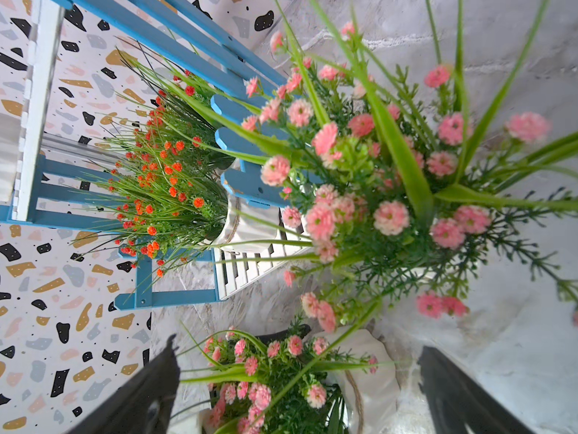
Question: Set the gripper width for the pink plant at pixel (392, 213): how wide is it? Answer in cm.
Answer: 1.1

